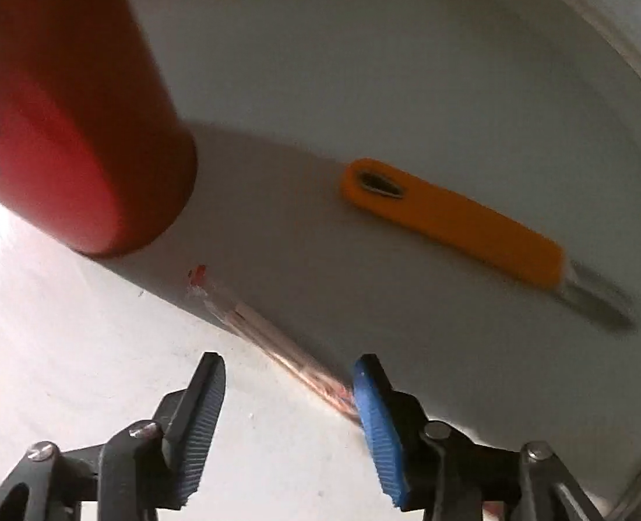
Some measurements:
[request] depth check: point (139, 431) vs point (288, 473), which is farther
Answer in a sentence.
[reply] For point (139, 431) versus point (288, 473), the deeper object is point (288, 473).
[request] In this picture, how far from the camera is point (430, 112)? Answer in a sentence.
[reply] The image puts point (430, 112) at a depth of 0.220 meters.
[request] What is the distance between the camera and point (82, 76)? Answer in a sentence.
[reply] From where the picture was taken, point (82, 76) is about 0.090 meters away.
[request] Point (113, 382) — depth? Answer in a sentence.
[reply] In this image, the depth of point (113, 382) is roughly 0.158 meters.
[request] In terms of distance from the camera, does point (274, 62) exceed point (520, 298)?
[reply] yes
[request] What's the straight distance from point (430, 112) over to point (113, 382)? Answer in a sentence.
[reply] distance from point (430, 112) to point (113, 382) is roughly 0.253 meters
